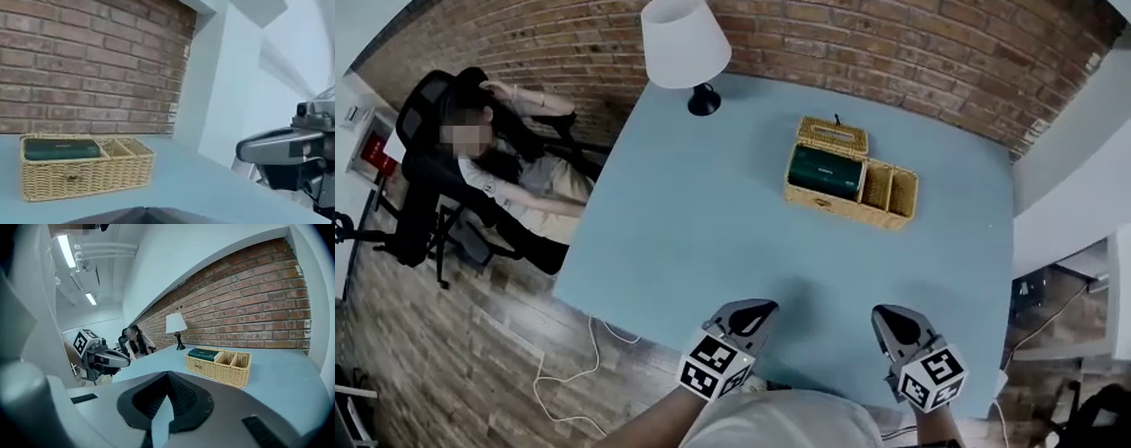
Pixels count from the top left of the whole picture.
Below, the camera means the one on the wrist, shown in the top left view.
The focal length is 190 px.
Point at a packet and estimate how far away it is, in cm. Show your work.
Pixel: (65, 150)
Edge pixels: (23, 149), (100, 149)
Size in the image = 100 − 23 = 77 px
Physical size ≈ 16.3 cm
Depth = focal length × physical size ÷ size in the image = 190 × 16.3 ÷ 77 = 40.2 cm
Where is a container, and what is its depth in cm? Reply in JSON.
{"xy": [85, 179], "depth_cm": 37.6}
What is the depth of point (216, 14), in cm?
84.6
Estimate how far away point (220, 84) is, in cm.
88.1
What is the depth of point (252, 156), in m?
0.207
